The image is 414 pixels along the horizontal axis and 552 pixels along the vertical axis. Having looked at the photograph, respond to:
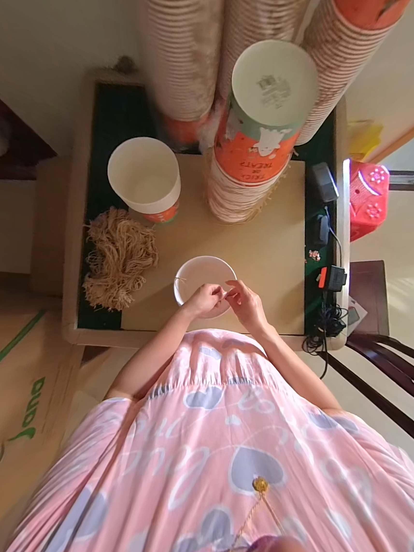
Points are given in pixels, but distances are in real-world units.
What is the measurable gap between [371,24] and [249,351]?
692mm

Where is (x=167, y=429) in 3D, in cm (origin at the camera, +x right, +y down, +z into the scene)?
(-4.9, 19.1, 23.6)

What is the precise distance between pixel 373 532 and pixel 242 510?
11.2 centimetres

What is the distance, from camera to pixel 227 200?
0.490 metres

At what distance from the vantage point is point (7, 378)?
515 mm

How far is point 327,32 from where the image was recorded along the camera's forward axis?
0.409m

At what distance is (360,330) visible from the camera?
40.17 inches

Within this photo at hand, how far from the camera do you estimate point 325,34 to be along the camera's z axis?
411 mm

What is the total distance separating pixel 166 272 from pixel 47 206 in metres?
0.695

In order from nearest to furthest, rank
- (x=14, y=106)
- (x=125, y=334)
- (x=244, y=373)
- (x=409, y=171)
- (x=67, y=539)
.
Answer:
1. (x=67, y=539)
2. (x=244, y=373)
3. (x=125, y=334)
4. (x=14, y=106)
5. (x=409, y=171)

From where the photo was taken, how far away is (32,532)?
160 mm

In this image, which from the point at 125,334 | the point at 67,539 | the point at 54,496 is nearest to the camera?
the point at 67,539

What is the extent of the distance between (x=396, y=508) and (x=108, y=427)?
0.323 metres

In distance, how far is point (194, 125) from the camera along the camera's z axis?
1.843 ft

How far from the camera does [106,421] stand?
0.272 metres

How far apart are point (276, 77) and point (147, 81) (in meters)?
0.346

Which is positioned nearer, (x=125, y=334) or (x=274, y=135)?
(x=274, y=135)

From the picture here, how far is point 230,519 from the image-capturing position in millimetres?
165

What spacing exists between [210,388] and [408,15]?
1609 mm

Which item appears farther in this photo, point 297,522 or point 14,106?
point 14,106

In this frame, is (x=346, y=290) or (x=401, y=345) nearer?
(x=346, y=290)

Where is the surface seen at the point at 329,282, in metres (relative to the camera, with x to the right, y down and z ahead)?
(0.378, 0.020, 0.585)

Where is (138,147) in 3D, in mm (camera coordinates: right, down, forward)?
(-154, -290, 429)
